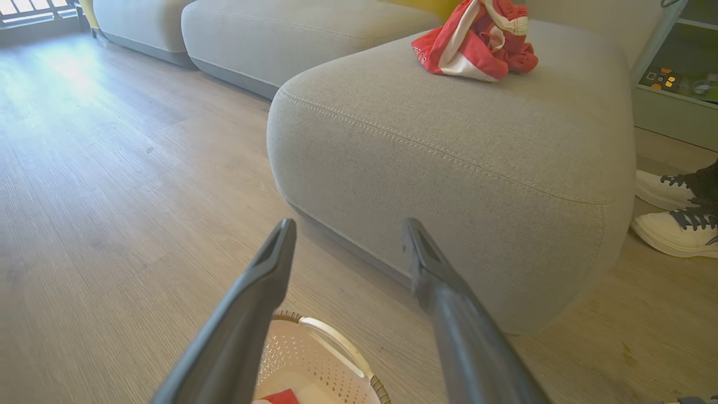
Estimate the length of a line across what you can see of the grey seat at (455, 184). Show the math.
Actual size ≈ 55.2 cm
Endpoints: (289, 203), (636, 165)
Size in the image = √((636 − 289)² + (203 − 165)²) = 349 px
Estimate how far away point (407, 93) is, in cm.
40.1
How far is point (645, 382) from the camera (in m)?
0.442
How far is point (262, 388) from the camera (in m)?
0.407
